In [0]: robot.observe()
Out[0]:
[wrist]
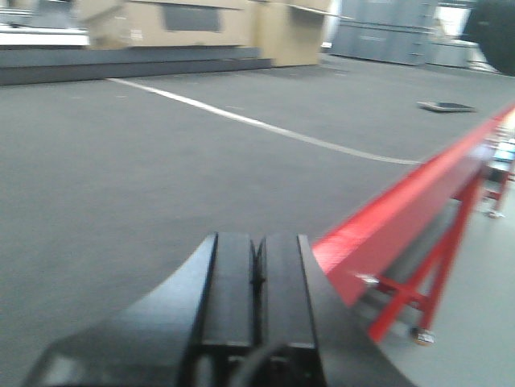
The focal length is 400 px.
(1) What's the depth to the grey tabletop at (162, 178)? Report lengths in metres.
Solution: approximately 0.523 m
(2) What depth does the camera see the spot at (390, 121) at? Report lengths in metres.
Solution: approximately 0.925 m
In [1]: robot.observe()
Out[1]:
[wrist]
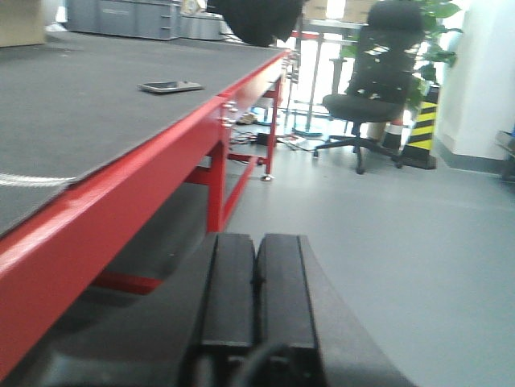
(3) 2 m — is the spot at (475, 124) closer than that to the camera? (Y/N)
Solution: N
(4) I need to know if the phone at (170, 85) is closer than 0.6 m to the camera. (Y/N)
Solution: N
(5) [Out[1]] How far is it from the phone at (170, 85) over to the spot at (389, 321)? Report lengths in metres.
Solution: approximately 1.112 m
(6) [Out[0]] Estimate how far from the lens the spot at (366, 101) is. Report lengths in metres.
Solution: approximately 1.127 m
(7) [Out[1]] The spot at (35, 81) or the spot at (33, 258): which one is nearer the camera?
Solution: the spot at (33, 258)
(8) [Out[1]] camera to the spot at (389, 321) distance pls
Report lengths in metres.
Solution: approximately 1.434 m
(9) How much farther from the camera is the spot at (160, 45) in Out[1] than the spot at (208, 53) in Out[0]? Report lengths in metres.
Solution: 0.763 m
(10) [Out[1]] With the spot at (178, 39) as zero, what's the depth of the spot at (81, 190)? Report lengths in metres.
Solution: approximately -2.170 m
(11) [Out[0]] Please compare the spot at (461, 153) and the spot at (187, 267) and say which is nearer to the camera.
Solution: the spot at (187, 267)
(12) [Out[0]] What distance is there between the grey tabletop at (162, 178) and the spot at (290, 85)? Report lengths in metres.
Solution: approximately 0.867 m
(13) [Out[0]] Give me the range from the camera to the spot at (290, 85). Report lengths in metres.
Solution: approximately 1.298 m
